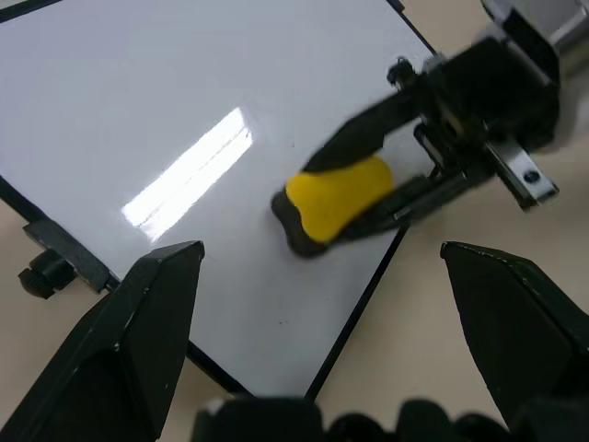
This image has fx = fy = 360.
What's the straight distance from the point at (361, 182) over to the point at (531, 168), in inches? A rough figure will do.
3 in
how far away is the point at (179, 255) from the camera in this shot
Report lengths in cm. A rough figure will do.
9 cm
